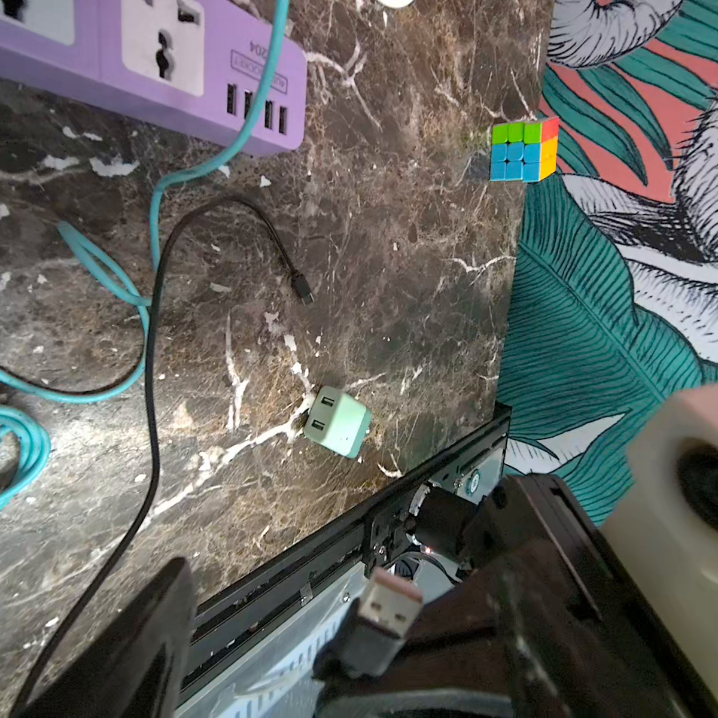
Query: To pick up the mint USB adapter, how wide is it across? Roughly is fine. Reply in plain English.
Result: About 49 millimetres.
